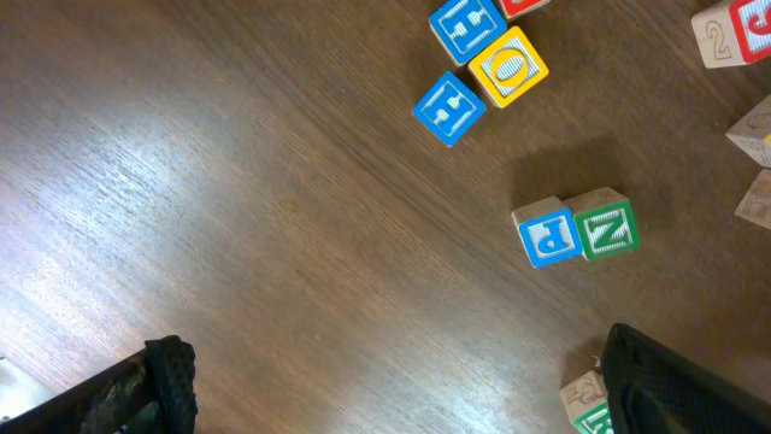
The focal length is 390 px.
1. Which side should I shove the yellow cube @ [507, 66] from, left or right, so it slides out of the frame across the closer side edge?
left
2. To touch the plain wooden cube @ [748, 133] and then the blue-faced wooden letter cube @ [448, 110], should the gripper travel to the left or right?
left
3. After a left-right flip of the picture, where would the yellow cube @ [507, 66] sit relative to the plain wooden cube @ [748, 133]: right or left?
right
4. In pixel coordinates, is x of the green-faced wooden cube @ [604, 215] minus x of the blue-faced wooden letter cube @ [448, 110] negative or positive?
positive
